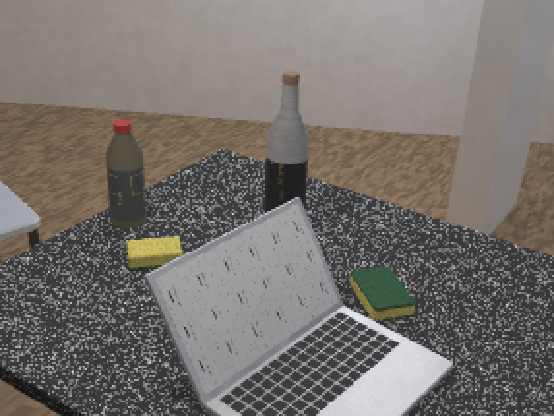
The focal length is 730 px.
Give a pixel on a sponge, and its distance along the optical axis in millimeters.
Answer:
(382,293), 1162 millimeters

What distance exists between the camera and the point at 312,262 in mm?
1127

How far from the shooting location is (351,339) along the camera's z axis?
42.37 inches

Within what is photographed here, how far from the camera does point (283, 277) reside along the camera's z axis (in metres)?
1.08

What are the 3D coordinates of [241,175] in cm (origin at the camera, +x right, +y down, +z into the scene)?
(-7.5, -6.9, 157.3)

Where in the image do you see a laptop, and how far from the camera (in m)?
[287, 349], 1.054 m

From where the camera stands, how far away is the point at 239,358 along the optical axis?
1.00 metres

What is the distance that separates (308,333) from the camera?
42.78 inches

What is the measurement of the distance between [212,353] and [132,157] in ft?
1.52

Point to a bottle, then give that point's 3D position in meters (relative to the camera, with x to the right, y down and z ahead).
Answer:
(126, 178), at (-0.265, -0.050, 1.312)

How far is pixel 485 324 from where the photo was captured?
3.745ft

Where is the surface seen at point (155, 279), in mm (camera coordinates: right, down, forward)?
(-154, 93, 941)

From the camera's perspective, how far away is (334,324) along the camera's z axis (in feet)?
3.63

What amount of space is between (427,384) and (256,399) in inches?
9.31

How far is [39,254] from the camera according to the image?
1.27 m
